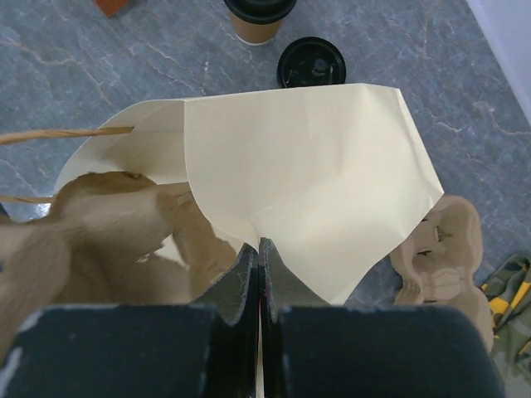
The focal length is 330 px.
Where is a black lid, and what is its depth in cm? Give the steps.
Pixel: (310, 61)
Edges: (278, 64), (343, 59)
Size in pixels = sqrt((343 - 278)^2 + (64 - 59)^2) = 65 px
Physical size: about 8.6 cm
Depth = focal length * physical size / size in pixels = 330 * 8.6 / 65 = 43.7 cm
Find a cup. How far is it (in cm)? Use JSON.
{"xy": [255, 18], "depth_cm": 35.0}
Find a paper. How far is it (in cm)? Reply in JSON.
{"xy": [319, 170], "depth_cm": 19.2}
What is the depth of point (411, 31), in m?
0.465
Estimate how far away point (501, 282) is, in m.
0.478
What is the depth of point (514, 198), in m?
0.484
